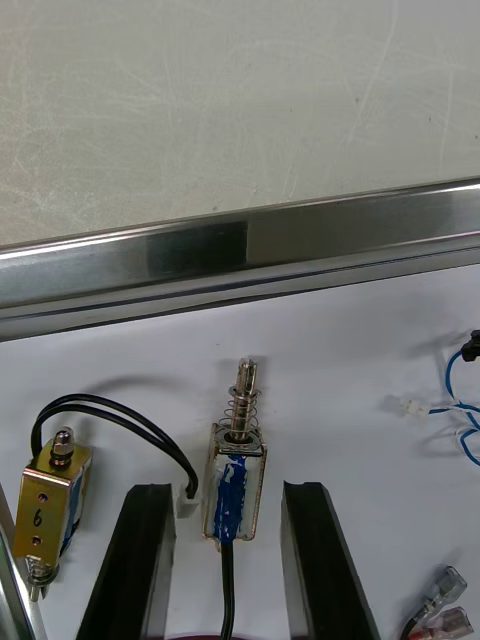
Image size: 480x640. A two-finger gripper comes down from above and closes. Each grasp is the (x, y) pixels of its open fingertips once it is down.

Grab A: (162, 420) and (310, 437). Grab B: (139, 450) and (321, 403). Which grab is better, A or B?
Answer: A

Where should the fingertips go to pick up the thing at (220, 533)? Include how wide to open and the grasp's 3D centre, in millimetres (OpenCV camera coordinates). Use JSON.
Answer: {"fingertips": [[177, 532], [294, 410]], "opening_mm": 53, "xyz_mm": [1, 50, 120]}

